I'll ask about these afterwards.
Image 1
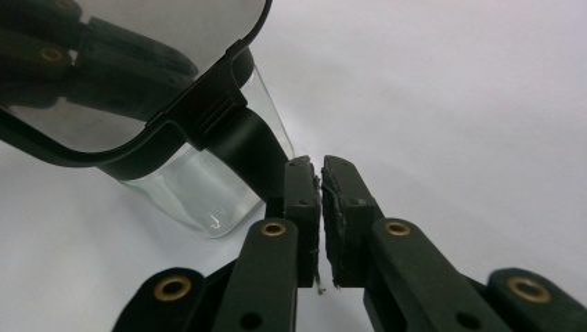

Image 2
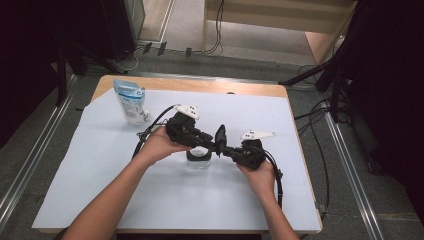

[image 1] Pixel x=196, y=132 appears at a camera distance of 3.7 inches.
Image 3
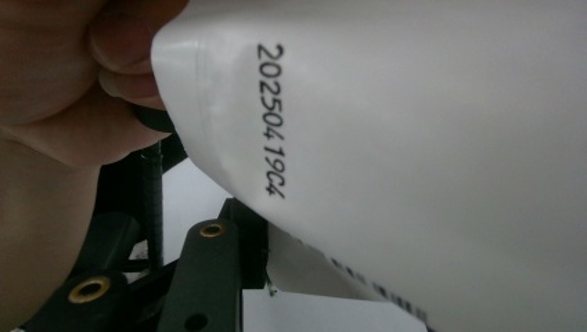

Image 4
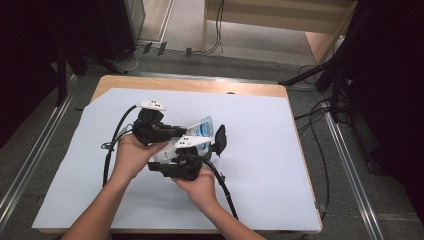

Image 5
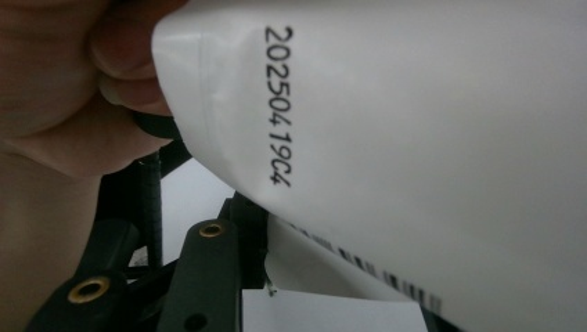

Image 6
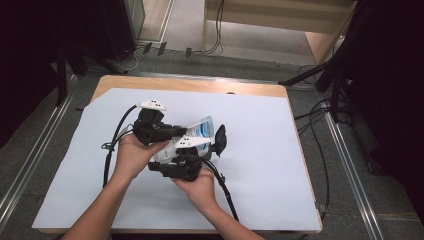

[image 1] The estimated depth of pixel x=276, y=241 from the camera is 2.6 inches.
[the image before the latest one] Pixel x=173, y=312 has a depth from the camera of 2.4 inches.
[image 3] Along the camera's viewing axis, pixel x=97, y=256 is 10.6 inches out.
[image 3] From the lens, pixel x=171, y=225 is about 12.3 inches away.
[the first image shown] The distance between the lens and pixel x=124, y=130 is 3.1 inches.
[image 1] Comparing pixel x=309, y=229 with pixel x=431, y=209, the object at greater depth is pixel x=431, y=209.
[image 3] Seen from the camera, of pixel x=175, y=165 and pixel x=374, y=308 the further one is pixel x=175, y=165.
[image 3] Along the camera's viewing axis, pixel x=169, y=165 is 15.8 inches out.
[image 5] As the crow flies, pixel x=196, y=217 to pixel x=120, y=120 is 8.3 inches.
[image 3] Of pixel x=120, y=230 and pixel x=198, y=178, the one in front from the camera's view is pixel x=120, y=230.
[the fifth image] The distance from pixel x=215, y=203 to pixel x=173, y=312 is 9.9 inches.
